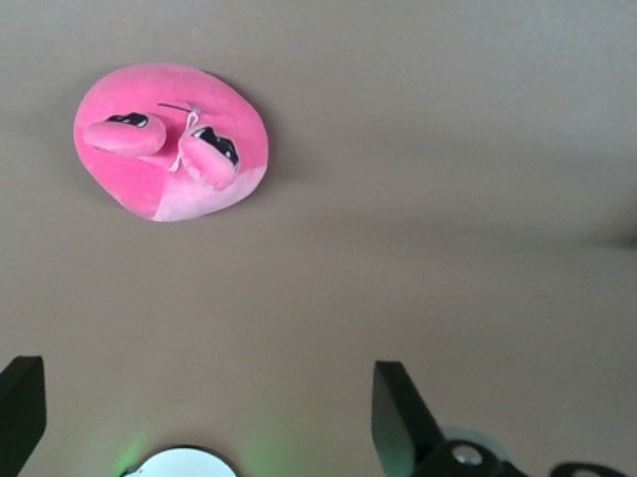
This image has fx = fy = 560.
Operator: Direction to move the pink toy at pixel [168, 137] so it's aligned with the gripper (right/left, image frame)?
Robot: right
Operator: Left or right: which lateral move takes the gripper toward the ear at pixel [130, 135]?
Robot: left
